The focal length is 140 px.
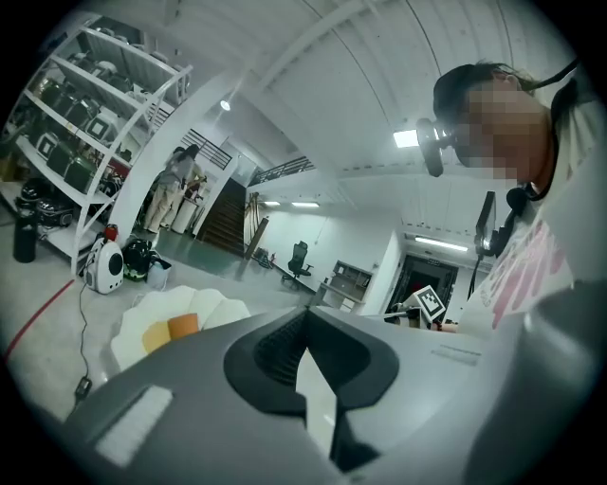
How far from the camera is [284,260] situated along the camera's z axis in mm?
4633

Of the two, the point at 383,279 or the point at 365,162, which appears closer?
the point at 365,162

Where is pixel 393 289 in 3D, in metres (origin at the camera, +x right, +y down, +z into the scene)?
(2.979, 1.723, 4.317)

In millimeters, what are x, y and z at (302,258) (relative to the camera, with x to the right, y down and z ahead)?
(-102, 513, 3836)

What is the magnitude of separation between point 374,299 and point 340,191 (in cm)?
248.1

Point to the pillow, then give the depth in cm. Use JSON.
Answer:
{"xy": [183, 326], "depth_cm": 60.2}

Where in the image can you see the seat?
(142, 317)

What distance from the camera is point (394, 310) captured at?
0.904ft

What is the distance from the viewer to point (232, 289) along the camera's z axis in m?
1.85

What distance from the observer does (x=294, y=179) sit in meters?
3.81

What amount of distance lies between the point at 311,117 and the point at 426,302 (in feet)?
8.04

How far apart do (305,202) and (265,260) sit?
2.25 m

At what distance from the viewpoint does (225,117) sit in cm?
493.2

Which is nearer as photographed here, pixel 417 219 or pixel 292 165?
pixel 417 219

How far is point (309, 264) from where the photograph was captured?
150.91 inches

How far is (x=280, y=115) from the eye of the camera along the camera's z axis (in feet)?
5.58

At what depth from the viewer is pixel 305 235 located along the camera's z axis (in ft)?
14.49

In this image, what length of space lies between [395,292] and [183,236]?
249.28 inches

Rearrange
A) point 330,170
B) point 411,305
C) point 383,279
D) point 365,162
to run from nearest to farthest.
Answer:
point 411,305, point 365,162, point 330,170, point 383,279
